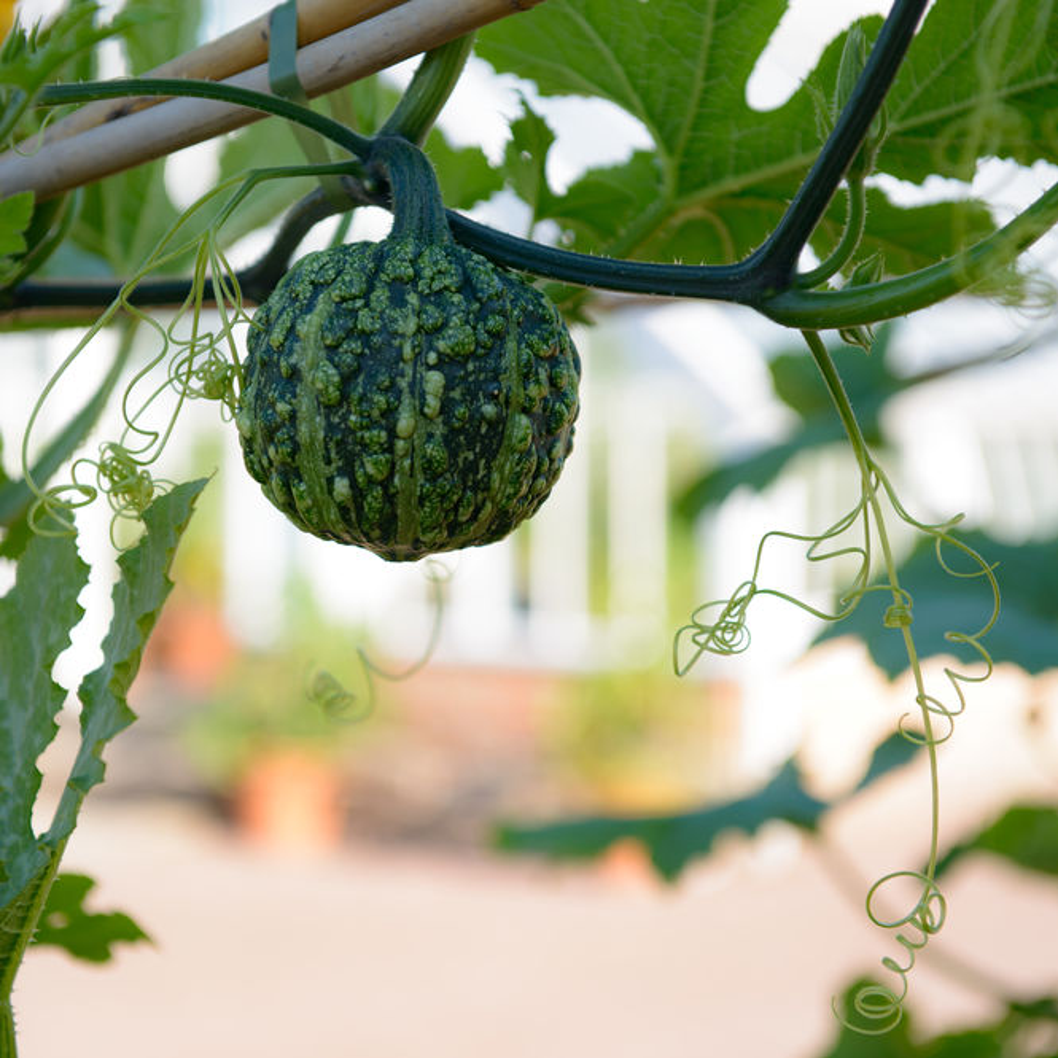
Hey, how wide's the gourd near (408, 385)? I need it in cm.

9.4 cm

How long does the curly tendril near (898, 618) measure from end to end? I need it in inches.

8.2 in

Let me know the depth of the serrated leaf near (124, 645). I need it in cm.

59.9 cm

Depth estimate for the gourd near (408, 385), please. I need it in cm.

58.2 cm

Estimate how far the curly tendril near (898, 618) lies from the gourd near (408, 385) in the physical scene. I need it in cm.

16.5 cm

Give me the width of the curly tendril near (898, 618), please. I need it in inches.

3.7 in

